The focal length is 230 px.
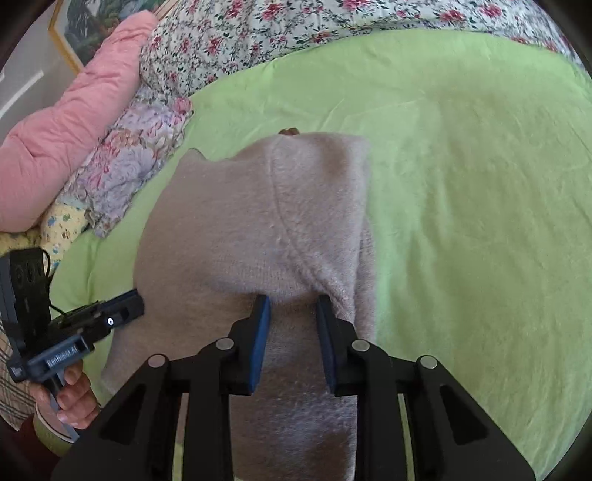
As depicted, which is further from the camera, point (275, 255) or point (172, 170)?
point (172, 170)

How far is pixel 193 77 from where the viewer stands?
454 mm

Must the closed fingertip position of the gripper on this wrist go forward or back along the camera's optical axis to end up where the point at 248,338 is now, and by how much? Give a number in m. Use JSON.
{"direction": "back", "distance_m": 0.044}

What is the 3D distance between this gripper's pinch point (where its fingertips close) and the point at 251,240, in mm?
45

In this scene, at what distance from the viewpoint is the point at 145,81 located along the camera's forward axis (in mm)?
465

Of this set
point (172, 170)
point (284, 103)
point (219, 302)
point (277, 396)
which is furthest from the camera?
point (172, 170)

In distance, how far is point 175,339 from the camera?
0.14 m

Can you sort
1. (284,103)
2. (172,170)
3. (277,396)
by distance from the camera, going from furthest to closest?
(172,170)
(284,103)
(277,396)

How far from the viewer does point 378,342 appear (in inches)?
4.63

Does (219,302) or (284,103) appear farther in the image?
(284,103)

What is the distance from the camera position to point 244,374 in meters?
0.07

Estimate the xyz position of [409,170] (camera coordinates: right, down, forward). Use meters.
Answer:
(0.103, -0.063, 0.179)

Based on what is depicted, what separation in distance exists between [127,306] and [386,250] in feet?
0.69

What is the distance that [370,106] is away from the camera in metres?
0.26

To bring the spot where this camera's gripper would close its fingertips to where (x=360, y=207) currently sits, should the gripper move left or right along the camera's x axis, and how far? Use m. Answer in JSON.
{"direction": "right", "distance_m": 0.039}

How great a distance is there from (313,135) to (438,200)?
0.370 ft

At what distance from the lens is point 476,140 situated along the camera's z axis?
0.15 meters

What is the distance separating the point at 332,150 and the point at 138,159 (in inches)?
21.55

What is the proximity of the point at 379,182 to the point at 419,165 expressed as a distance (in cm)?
4.4

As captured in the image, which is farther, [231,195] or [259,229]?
[231,195]

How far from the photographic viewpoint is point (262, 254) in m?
0.13

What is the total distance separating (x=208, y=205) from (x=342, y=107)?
0.24 metres

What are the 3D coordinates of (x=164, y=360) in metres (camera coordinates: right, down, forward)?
(-0.048, 0.044, 0.066)

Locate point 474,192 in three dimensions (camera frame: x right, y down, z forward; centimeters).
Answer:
(14.0, -3.8, 13.3)

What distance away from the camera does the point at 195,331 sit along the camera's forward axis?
132 mm

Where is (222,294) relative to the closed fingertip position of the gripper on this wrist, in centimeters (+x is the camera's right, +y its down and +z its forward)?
(-4.4, -0.5, 0.2)

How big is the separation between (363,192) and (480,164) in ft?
0.41
